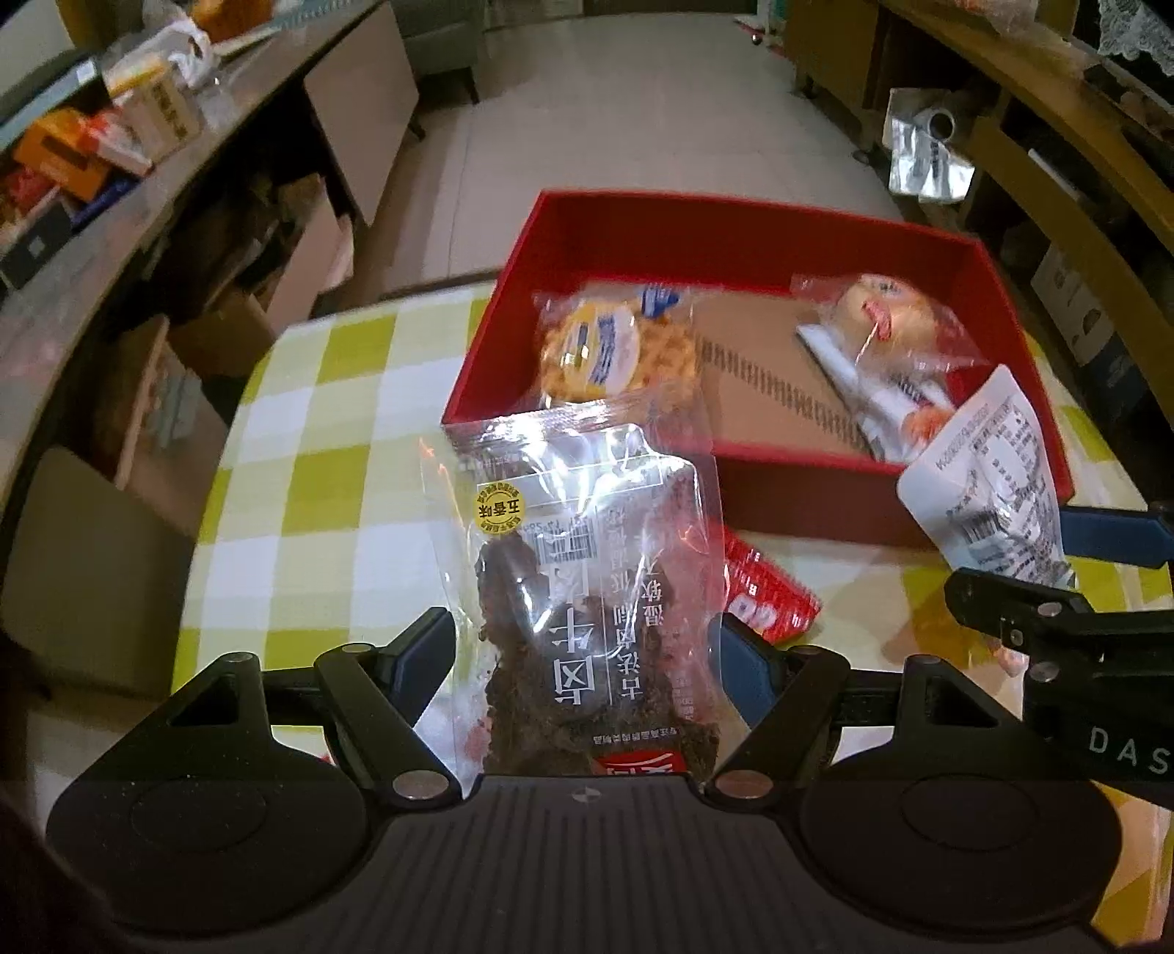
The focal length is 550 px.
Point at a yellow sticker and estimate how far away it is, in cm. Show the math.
Location: (499, 501)
Endpoints: (500, 481), (500, 533)
Size in the image = 533 - 481 = 52 px
Physical size ≈ 1.5 cm
Depth = focal length · physical size / size in the image = 550 · 1.5 / 52 = 15.9 cm
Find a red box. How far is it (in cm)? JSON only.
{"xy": [577, 236], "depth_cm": 31.4}
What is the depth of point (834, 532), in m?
0.23
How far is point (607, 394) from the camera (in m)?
0.24
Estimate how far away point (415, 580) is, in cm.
25.4
